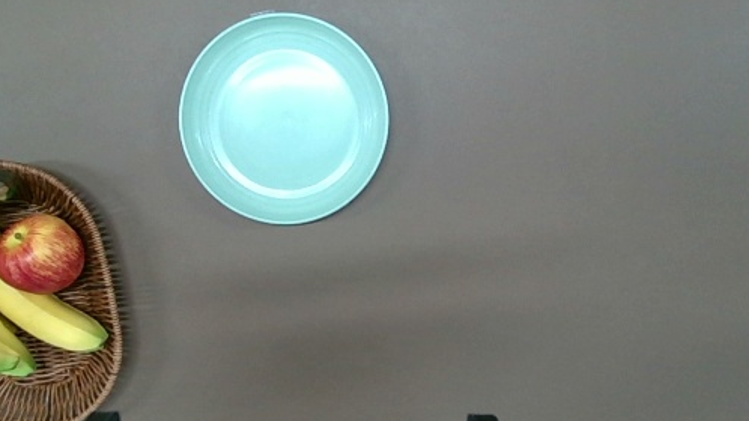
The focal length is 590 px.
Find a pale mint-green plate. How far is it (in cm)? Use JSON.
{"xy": [283, 98], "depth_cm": 56.6}
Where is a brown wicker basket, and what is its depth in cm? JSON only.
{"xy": [68, 387], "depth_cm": 60.2}
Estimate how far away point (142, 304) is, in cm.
60.4
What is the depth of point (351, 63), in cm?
55.3
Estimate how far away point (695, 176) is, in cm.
56.7
